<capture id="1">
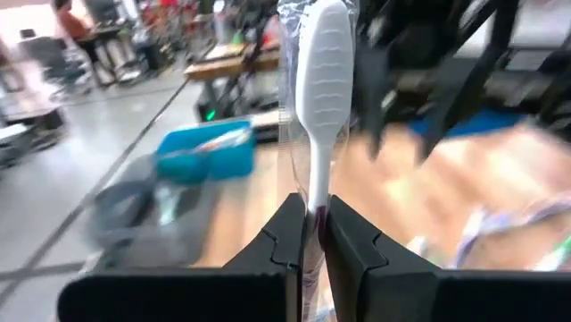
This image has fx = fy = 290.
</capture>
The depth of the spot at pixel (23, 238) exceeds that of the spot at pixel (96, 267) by 1.58 m.
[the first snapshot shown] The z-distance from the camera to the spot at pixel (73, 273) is 1.63 m.
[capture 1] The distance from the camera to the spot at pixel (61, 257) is 1.75 m.
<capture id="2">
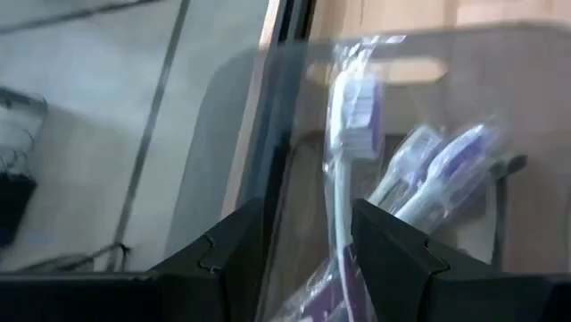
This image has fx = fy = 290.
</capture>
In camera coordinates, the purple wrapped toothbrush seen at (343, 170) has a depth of 0.11 m.
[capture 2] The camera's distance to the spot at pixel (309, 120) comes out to 0.20 m.
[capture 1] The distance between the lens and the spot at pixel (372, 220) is 0.42 m.
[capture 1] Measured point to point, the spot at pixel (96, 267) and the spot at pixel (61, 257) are 1.82 m apart.
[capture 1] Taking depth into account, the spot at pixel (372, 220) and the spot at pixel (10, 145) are 4.20 m apart.
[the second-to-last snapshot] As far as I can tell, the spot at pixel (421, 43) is 0.22 m from the camera.
